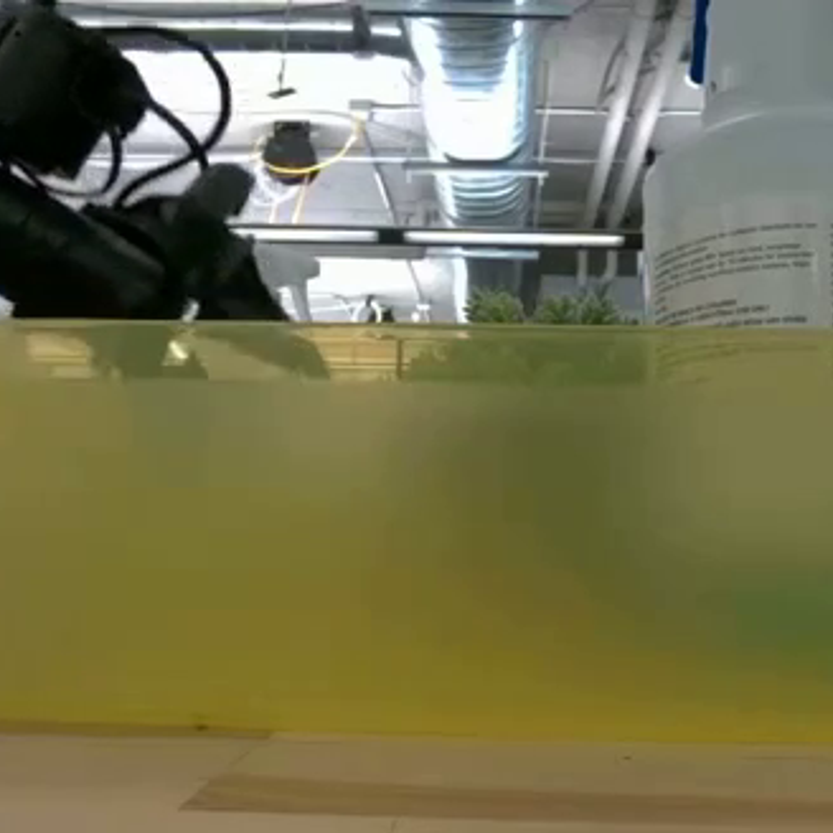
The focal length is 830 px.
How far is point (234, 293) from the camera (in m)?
0.42
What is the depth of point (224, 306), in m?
0.40
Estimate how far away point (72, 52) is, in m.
0.39
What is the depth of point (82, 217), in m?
0.41
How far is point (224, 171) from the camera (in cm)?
38.1
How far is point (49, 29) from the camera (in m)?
0.39
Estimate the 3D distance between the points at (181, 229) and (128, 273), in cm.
6.1
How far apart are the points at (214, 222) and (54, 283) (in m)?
0.10
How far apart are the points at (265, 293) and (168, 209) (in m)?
0.07
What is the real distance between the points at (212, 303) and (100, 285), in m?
0.06
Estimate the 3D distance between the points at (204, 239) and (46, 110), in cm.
11.4
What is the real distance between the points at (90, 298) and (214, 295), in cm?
6.5
